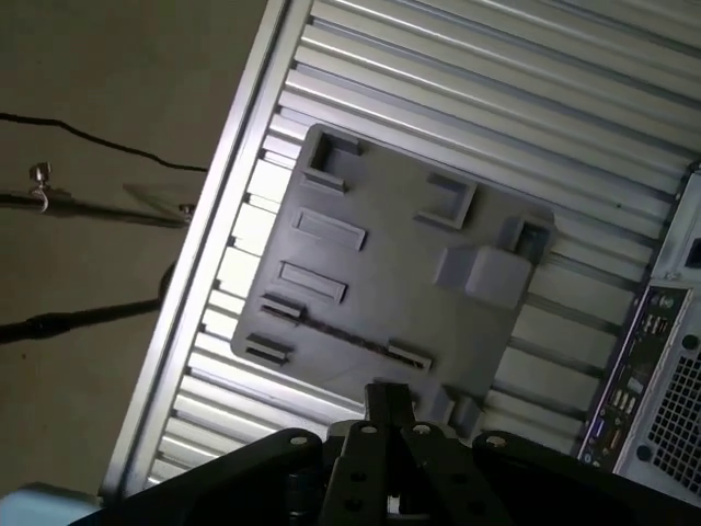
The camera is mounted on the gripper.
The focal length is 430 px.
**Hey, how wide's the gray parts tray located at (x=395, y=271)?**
21.4cm

